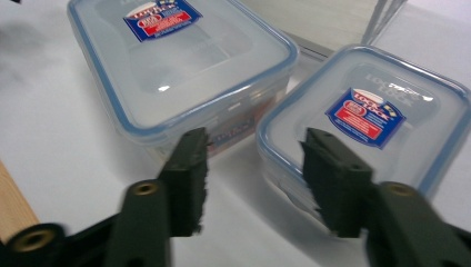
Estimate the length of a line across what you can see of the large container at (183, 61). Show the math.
Actual size ~ 12.9 cm
Edges: (96, 80), (288, 80)
Size in the image = 288 - 96 = 192 px
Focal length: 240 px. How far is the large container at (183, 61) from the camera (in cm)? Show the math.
Depth = focal length * actual size / size in the image = 240 * 12.9 / 192 = 16.1 cm
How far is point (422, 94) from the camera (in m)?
0.15
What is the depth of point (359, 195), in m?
0.07
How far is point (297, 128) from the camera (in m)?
0.14
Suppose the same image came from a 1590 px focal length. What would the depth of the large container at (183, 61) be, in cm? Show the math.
Depth = focal length * actual size / size in the image = 1590 * 12.9 / 192 = 106.8 cm
